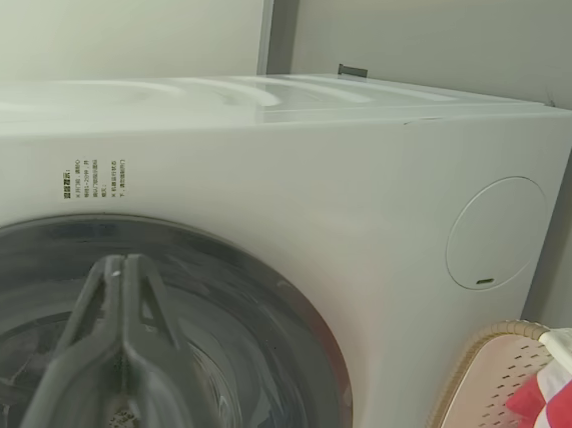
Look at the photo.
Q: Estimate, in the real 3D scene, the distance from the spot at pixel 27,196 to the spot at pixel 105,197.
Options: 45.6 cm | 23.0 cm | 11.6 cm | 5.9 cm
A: 5.9 cm
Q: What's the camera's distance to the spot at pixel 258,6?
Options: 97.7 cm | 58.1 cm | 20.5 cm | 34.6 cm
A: 97.7 cm
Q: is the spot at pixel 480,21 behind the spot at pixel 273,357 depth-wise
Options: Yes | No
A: Yes
